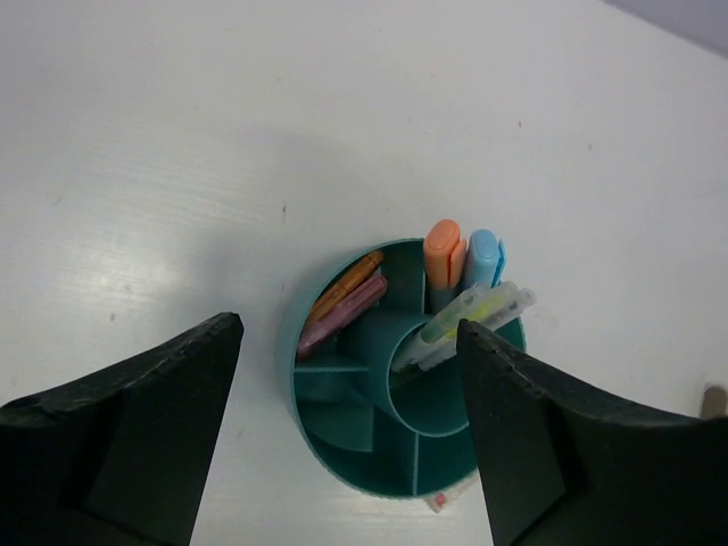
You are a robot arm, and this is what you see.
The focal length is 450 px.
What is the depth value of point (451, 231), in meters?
0.229 m
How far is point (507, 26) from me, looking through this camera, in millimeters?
391 mm
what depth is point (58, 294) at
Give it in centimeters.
27.7 cm
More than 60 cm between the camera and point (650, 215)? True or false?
false
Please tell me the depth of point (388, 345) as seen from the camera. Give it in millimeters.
232 mm
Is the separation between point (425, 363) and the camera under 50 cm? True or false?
true
